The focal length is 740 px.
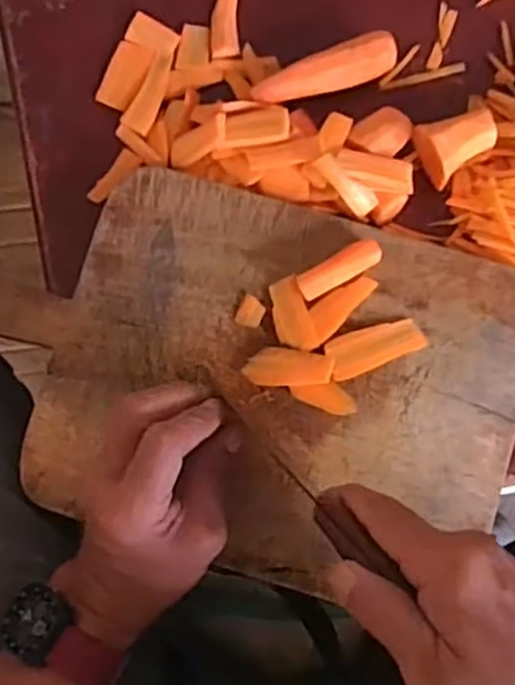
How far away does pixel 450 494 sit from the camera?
45.6 cm

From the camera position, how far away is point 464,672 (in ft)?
1.025

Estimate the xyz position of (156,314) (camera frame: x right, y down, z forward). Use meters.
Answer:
(-0.065, -0.017, 0.472)

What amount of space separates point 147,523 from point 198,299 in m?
0.166

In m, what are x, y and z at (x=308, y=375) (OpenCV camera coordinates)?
(0.031, 0.021, 0.457)

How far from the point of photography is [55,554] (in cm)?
44.9

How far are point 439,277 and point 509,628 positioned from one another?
0.233m

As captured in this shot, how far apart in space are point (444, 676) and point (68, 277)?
1.106ft

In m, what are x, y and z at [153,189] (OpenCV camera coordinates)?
(-0.069, -0.099, 0.487)

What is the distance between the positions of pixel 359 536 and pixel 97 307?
0.224 m

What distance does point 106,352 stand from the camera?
0.467m

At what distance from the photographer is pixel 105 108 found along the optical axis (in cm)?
51.6

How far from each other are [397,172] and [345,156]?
3.6 centimetres

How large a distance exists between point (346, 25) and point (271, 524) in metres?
0.351

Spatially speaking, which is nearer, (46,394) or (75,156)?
(46,394)

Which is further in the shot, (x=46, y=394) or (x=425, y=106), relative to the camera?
(x=425, y=106)

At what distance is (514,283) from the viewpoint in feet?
1.579

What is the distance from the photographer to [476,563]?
0.326 meters

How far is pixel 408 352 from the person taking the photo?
46.9 cm

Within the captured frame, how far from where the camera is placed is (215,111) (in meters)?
0.498

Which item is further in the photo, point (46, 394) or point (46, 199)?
point (46, 199)
